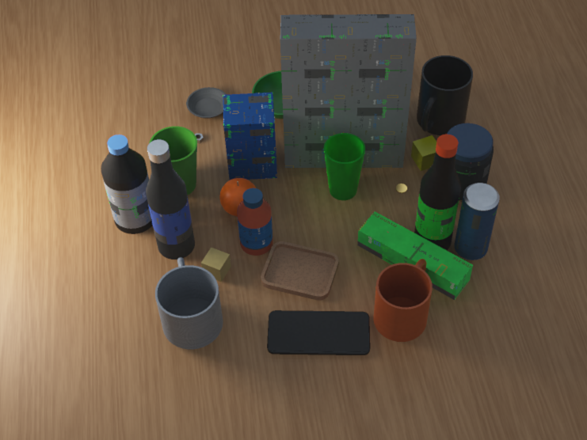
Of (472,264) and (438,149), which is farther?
(472,264)

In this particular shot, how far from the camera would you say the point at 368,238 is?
1.53 meters

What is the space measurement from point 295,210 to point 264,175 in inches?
3.38

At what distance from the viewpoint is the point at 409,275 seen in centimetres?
144.9

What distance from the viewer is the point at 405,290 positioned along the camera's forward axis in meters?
1.48

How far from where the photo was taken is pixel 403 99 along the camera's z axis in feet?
5.03

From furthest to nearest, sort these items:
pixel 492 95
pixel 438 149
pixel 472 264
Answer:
pixel 492 95 → pixel 472 264 → pixel 438 149

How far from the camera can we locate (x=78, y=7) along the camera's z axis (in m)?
1.94

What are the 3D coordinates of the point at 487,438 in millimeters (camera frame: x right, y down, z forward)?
(268, 302, 1356)

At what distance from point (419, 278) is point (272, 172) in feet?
1.12

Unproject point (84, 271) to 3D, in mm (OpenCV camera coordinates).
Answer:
(-329, 82, 1543)

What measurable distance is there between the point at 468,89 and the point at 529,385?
51.6 cm

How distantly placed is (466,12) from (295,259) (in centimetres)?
67.7

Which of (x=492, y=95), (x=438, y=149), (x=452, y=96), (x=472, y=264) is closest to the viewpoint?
(x=438, y=149)

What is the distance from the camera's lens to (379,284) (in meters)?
1.43

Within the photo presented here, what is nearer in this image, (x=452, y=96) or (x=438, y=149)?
(x=438, y=149)

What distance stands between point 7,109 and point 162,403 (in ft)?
2.21

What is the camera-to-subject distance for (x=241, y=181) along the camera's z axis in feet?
5.17

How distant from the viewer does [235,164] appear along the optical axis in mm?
1620

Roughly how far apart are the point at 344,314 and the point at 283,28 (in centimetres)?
43.7

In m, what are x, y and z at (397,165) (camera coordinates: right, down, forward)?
(0.175, -0.092, 1.659)

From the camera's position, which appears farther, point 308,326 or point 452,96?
point 452,96

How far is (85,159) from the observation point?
1689 millimetres
